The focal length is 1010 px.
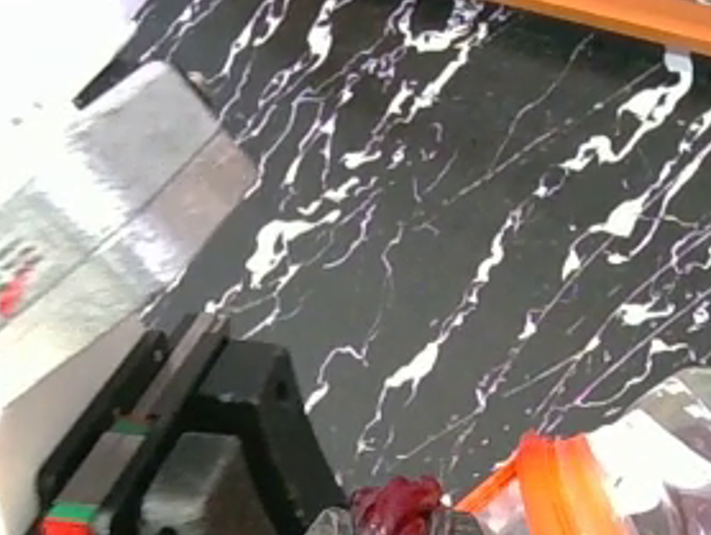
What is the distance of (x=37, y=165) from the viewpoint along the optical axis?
0.441 ft

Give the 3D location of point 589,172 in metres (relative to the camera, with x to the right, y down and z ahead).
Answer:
(0.104, -0.041, 0.450)

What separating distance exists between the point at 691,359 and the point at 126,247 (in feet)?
0.950

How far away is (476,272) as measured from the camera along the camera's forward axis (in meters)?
0.453

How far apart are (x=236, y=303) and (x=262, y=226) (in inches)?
1.83

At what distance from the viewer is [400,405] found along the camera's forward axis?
0.435 metres

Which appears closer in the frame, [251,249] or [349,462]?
[349,462]

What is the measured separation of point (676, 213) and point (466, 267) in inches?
3.77

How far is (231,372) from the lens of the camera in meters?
0.194

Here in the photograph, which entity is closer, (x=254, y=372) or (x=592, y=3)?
(x=254, y=372)

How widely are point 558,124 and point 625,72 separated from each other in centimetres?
3.8

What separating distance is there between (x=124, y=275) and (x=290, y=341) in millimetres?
353

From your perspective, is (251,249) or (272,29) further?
(272,29)

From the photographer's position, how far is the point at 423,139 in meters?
0.515

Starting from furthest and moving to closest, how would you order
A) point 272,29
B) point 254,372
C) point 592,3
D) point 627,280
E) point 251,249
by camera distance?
point 272,29 > point 251,249 > point 592,3 > point 627,280 > point 254,372

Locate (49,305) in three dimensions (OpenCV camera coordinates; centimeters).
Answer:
(-4.1, 0.6, 13.9)

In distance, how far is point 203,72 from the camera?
646mm

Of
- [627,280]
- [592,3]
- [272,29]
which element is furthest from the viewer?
[272,29]

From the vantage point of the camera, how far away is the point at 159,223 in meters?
0.137

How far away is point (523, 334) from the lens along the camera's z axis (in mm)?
422

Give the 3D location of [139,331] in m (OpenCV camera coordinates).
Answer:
(-0.041, 0.013, 0.198)

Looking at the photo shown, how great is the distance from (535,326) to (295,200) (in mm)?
170

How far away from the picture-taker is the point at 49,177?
0.134 metres
